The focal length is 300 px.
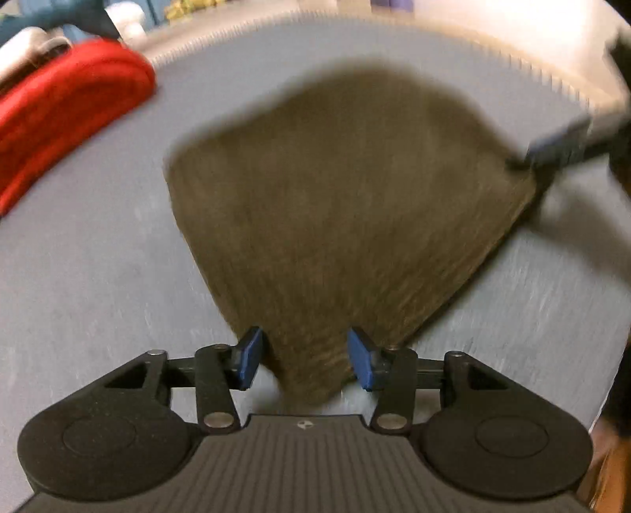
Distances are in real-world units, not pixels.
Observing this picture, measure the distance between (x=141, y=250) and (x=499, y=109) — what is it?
561mm

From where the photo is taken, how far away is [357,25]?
74.6 cm

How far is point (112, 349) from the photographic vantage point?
22.7cm

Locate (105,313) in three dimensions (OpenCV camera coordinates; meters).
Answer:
(-0.208, 0.049, 0.250)

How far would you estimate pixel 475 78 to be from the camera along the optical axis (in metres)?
0.437

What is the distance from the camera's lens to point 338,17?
861 millimetres

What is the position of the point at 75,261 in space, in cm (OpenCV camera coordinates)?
(-30.6, -0.6, 29.9)

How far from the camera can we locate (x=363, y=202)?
22.8 centimetres

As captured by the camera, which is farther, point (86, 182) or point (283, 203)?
point (86, 182)

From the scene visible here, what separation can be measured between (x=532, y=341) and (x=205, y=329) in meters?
0.270

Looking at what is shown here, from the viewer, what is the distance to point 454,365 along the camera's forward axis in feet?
0.287

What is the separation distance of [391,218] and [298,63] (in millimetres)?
523

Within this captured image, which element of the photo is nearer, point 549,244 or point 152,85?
point 549,244

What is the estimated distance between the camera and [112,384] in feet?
0.235

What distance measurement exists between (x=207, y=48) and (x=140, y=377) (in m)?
1.160

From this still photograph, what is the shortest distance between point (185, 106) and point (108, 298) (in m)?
0.428

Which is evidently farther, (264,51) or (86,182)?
(264,51)

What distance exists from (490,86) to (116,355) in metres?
0.713

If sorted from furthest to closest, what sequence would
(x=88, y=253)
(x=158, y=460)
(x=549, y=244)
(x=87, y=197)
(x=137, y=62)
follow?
(x=137, y=62), (x=87, y=197), (x=88, y=253), (x=549, y=244), (x=158, y=460)

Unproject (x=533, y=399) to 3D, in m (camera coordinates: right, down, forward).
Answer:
(0.062, 0.037, 0.057)

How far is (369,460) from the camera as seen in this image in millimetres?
49

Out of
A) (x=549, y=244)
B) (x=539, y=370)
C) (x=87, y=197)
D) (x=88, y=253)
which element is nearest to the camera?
(x=539, y=370)

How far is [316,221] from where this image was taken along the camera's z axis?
0.730 feet
